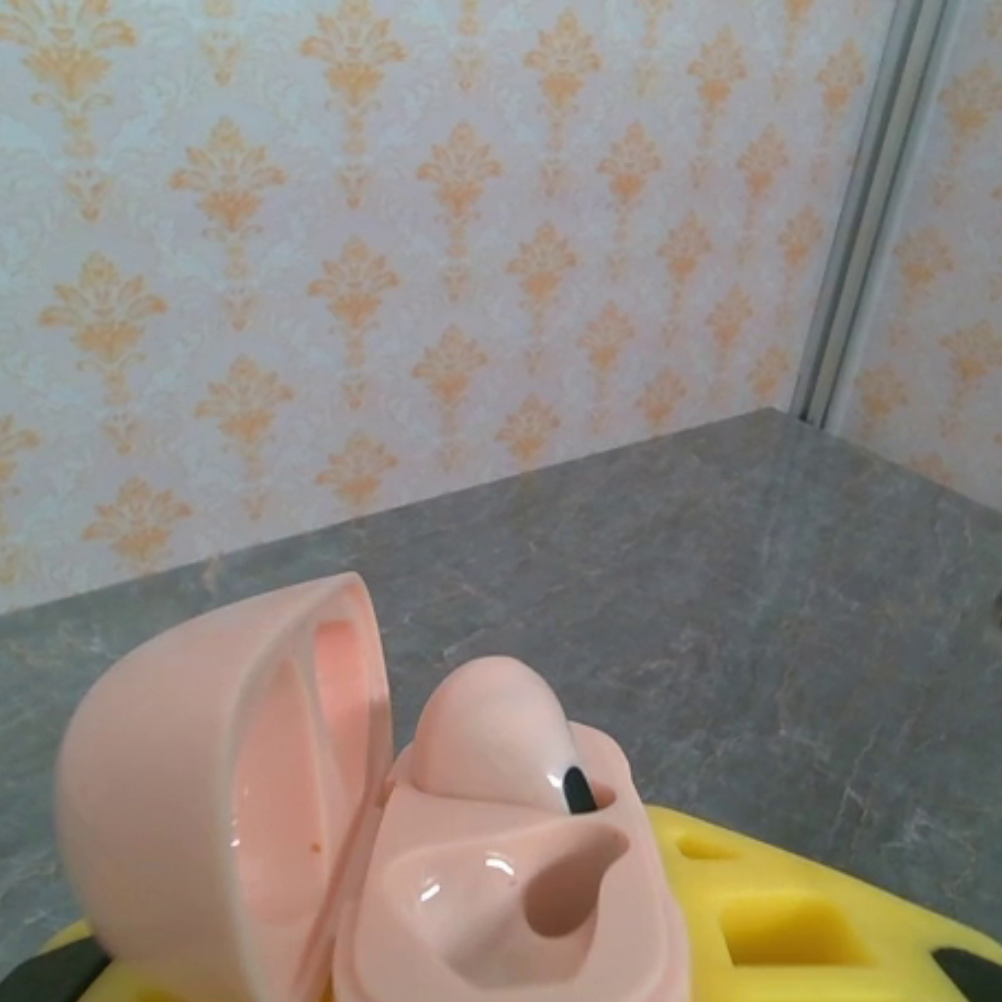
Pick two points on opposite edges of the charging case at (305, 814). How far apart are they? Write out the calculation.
Real size ≈ 4.4 cm
Opposite edges: (58, 814), (644, 814)
Size in pixels = 644 − 58 = 586 px
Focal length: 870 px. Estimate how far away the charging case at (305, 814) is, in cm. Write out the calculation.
Distance from the camera = focal length × real size ÷ size in pixels = 870 × 4.4 ÷ 586 = 6.5 cm
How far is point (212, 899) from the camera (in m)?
0.05
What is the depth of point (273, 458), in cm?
53.5
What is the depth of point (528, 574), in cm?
55.1
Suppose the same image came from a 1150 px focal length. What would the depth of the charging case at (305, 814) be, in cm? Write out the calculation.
Distance from the camera = focal length × real size ÷ size in pixels = 1150 × 4.4 ÷ 586 = 8.6 cm
